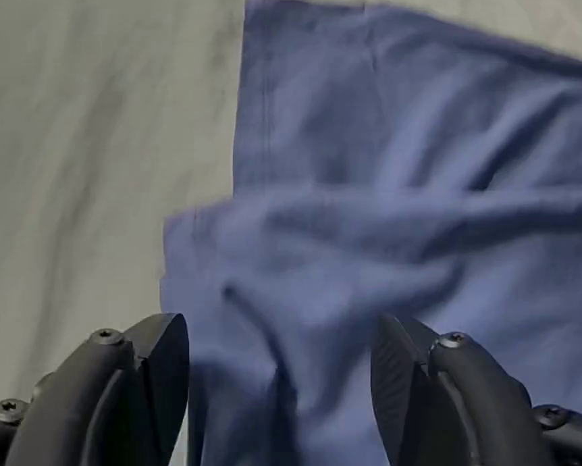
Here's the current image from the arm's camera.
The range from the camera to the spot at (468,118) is 23.8 cm.
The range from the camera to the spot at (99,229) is 17.6 cm.
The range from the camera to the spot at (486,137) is 23.1 cm.
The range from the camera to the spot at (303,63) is 24.6 cm.
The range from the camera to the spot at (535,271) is 17.4 cm.
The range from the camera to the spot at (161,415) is 9.5 cm.
